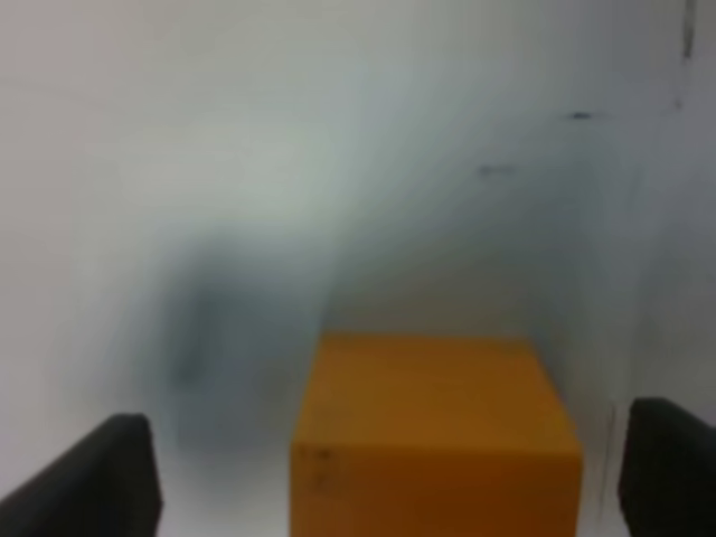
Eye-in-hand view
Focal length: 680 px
Which is closer to the camera if you compare the spot at (512, 180) and the orange cube at pixel (436, 437)?
the orange cube at pixel (436, 437)
Compute the depth of the spot at (656, 154) in camera coordinates. (in centimetres)
13 centimeters
I want to know how far the spot at (302, 212) is from the camera. (in centimetres)
13 centimeters
How far does the spot at (619, 254) lie from the point of view of this shot (centimetres)?
13 centimeters
The spot at (199, 281) from the orange cube at pixel (436, 437), distance (centimetres)?
6 centimeters
Is the spot at (216, 290) in excess of 24 centimeters from the lens? (yes/no)
no
Could you estimate how far the spot at (199, 281) is from the camera (centimetres)?
13 centimeters
